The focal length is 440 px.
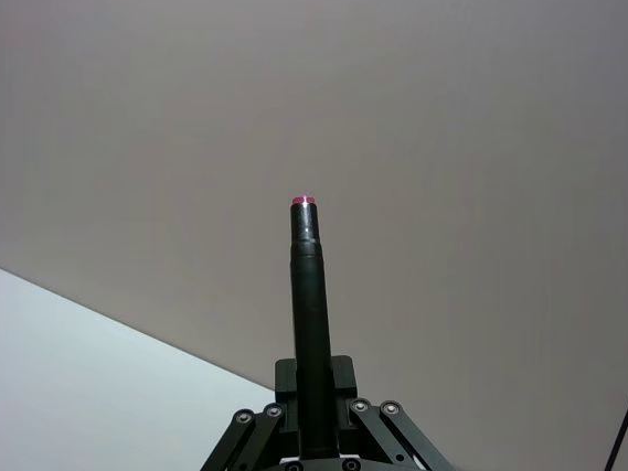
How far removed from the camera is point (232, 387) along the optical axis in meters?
0.468

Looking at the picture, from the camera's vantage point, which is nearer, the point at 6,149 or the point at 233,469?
the point at 233,469

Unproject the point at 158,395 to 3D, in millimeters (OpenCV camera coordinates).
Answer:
(-157, 162, 432)

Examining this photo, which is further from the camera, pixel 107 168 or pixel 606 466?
pixel 107 168

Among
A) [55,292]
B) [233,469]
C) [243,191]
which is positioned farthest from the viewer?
[55,292]

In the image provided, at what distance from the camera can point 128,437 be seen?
366mm

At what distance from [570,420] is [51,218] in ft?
2.206

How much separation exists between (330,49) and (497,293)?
28.0cm

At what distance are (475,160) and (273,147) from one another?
0.203m

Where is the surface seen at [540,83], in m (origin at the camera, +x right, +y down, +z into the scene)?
(0.184, -0.124, 0.357)

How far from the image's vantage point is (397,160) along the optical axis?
1.345 feet

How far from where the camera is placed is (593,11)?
33.9cm

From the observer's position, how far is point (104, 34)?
545 mm

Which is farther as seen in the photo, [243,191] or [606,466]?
[243,191]

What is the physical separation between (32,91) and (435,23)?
1.819ft

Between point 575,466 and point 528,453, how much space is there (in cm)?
3.6

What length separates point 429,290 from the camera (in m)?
0.407

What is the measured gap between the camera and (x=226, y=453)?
0.412ft

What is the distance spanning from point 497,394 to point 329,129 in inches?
11.55

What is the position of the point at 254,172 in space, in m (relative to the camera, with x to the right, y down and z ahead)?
(-0.065, -0.069, 0.475)

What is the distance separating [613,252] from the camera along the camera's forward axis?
0.344 m

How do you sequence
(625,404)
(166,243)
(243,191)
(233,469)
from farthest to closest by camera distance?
(166,243) > (243,191) > (625,404) > (233,469)

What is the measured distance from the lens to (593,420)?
358 millimetres
